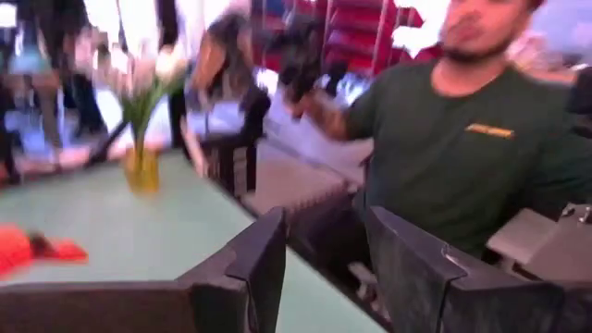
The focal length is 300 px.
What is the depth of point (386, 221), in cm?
9.0
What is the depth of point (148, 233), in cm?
52.9
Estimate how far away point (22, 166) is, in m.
0.62
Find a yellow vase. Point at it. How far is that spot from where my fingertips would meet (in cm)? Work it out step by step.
Where the fingertips would meet: pixel (326, 221), depth ~ 11.0 cm
Yellow vase: pixel (141, 163), depth ~ 62.2 cm
Forward = object depth - fingertip depth = 62.2 - 11.0 = 51.2 cm
Right of the fingertips ~ -34.0 cm
Down from the fingertips ~ -3.2 cm
Total distance = sqrt(forward**2 + right**2 + down**2) = sqrt(51.2**2 + (-34.0)**2 + (-3.2)**2) = 61.5 cm
